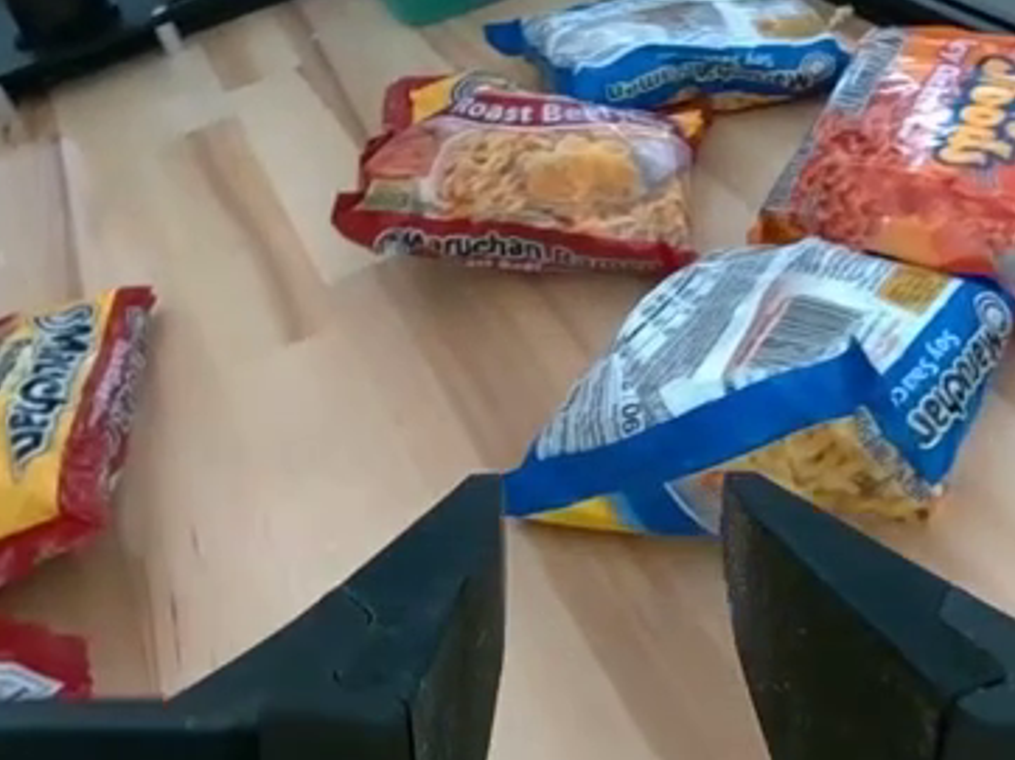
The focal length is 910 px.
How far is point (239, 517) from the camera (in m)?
0.288
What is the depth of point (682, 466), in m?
0.226
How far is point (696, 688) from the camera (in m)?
0.224
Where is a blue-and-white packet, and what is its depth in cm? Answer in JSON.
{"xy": [772, 388], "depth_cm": 21.5}
